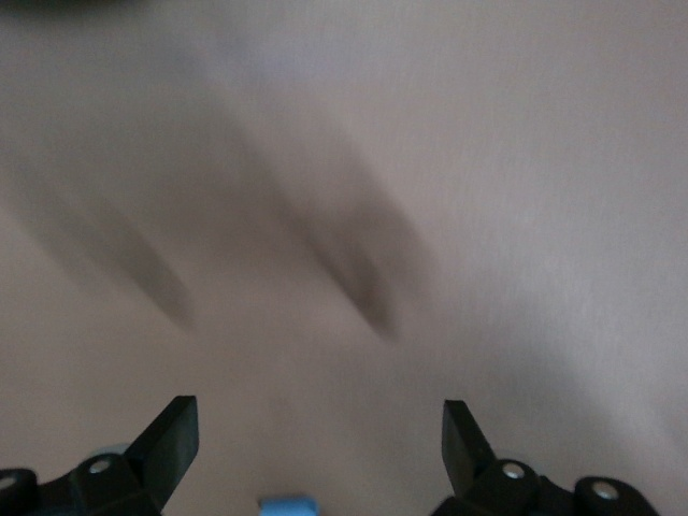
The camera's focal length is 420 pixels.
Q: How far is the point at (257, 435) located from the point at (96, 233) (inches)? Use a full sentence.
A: The direct distance between the point at (257, 435) and the point at (96, 233) works out to 5.0 in.
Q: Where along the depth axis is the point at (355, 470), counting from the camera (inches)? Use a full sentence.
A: Seen from the camera, the point at (355, 470) lies at a depth of 8.7 in.
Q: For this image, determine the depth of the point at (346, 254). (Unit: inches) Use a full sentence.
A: The range from the camera to the point at (346, 254) is 7.1 in.
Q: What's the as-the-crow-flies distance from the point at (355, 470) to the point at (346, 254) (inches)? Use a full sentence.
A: The Euclidean distance from the point at (355, 470) to the point at (346, 254) measures 4.8 in.
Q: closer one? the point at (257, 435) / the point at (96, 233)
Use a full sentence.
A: Of the point at (257, 435) and the point at (96, 233), the camera is closer to the point at (96, 233).
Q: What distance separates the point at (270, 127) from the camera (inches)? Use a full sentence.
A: The distance between the lens and the point at (270, 127) is 6.5 in.
